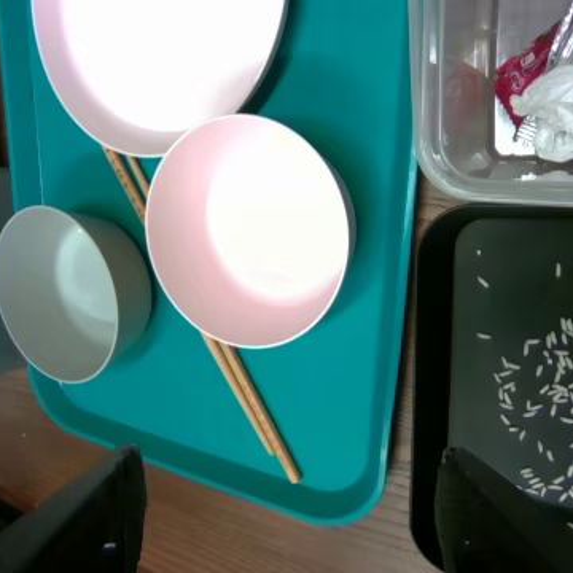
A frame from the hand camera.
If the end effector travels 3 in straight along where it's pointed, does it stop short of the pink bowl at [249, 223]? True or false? True.
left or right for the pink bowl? Left.
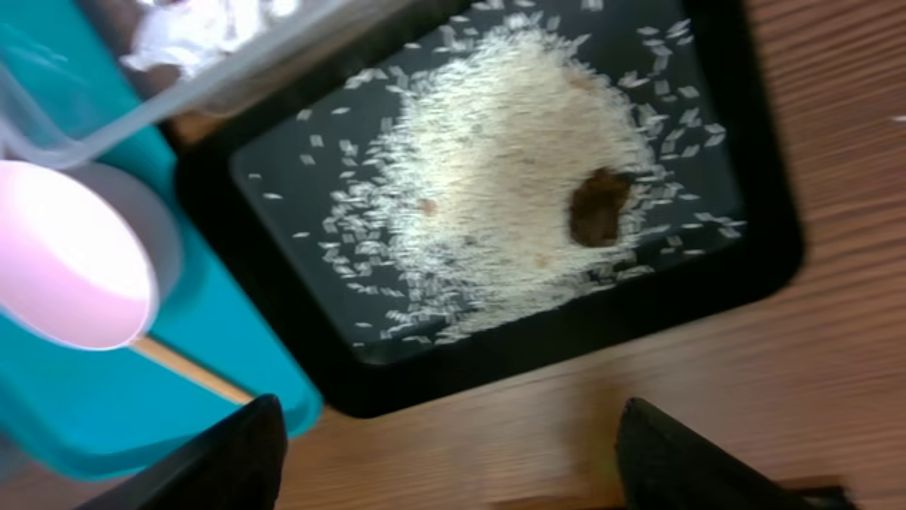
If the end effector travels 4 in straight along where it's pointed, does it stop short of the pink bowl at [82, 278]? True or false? True.
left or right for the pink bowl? Left.
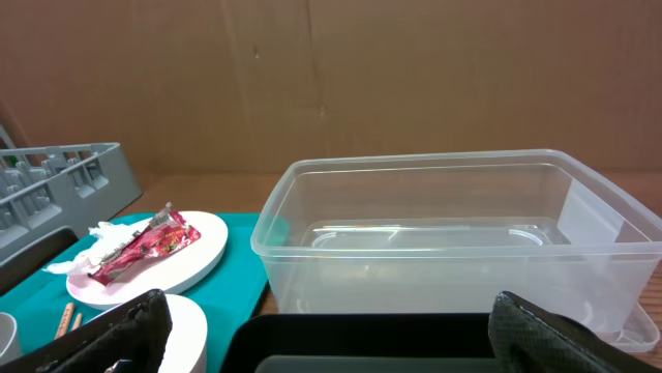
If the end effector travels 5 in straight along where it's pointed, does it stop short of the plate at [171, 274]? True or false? True.
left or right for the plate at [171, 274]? Left.
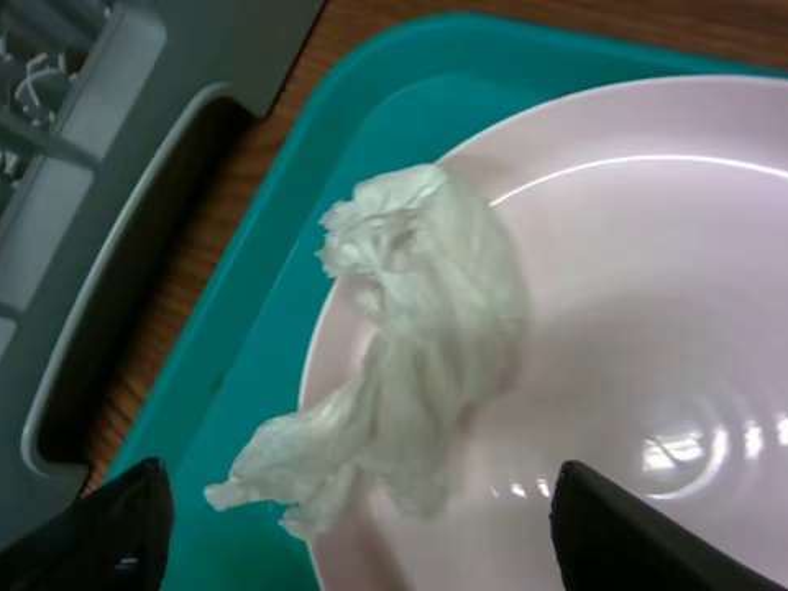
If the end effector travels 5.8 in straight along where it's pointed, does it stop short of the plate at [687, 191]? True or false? False.
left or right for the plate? Right.
